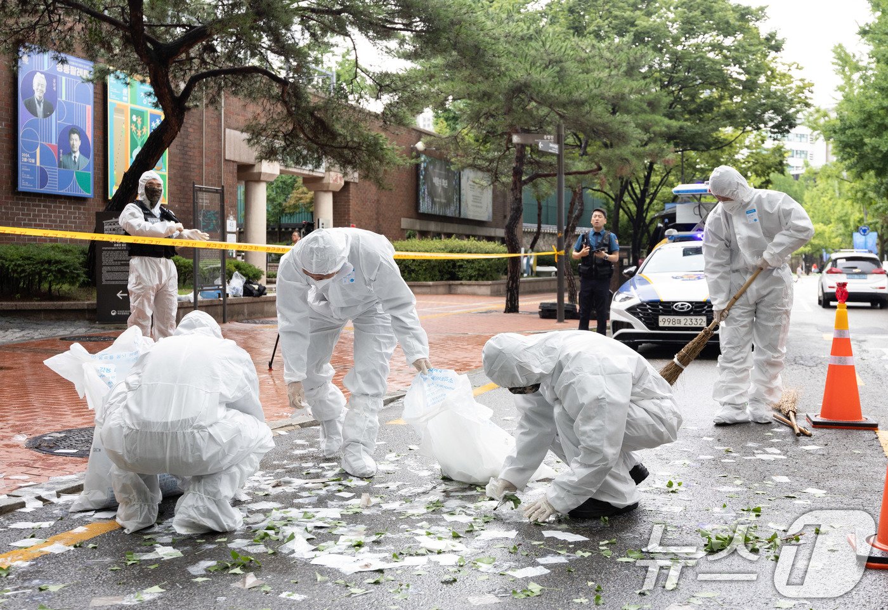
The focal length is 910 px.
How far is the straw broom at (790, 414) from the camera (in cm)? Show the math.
Edges: (784, 389), (798, 436)
Actual span: about 38.1 cm
Apparent span = sqrt((798 - 784)^2 + (436 - 389)^2) = 49 px
Distance = focal length * actual span / apparent span = 910 * 38.1 / 49 = 707.6 cm
